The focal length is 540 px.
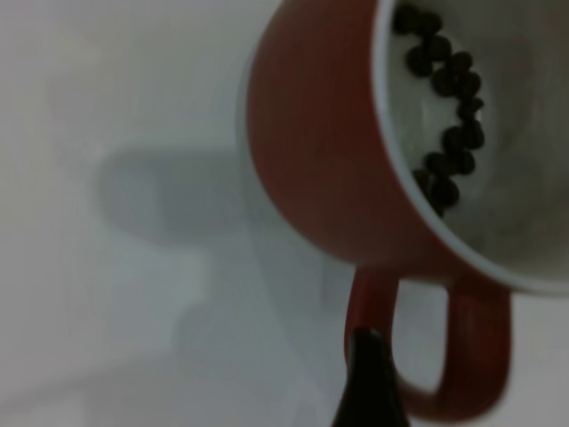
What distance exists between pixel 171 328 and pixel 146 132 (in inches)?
2.48

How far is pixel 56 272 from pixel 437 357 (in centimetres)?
14.0

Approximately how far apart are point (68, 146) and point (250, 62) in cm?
6.2

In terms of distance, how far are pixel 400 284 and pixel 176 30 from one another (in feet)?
0.384

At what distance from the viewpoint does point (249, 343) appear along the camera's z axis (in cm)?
18.4

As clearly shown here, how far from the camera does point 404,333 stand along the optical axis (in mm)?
202

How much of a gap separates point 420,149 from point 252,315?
0.277 ft

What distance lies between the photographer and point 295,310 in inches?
7.40

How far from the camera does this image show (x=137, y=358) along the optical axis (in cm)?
17.3

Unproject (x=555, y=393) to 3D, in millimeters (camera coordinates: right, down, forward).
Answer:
(114, 73, 226)

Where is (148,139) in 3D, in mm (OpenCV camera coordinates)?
(-41, -25, 168)

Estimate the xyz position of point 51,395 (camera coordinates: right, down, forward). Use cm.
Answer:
(-7.0, 5.4, 16.7)

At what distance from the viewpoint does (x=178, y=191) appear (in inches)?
6.79

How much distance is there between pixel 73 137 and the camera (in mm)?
162

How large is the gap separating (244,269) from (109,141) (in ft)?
0.193

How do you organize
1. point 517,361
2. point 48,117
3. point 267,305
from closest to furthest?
point 48,117
point 267,305
point 517,361

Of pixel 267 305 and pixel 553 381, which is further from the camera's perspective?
pixel 553 381

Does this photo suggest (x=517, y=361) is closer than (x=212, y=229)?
No

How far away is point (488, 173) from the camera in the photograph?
20.3 centimetres

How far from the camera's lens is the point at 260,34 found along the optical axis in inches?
6.86

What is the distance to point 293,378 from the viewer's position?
190mm

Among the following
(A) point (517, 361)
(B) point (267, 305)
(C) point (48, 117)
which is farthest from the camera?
(A) point (517, 361)

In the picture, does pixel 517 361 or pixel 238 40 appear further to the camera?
pixel 517 361
